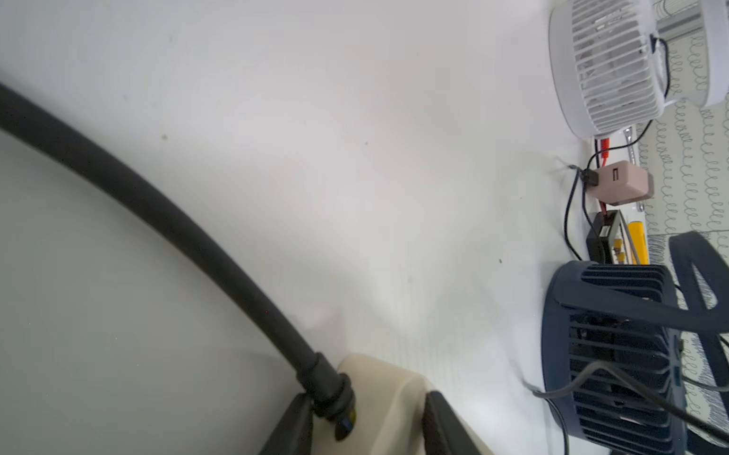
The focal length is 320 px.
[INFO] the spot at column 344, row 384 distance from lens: 3.5 inches
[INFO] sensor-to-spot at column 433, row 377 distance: 5.6 inches
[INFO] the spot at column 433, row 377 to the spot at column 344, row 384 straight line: 2.7 inches
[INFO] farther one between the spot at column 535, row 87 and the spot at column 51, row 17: the spot at column 535, row 87
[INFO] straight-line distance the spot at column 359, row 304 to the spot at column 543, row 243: 7.4 inches
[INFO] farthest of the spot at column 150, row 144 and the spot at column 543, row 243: the spot at column 543, row 243
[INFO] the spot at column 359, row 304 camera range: 4.6 inches
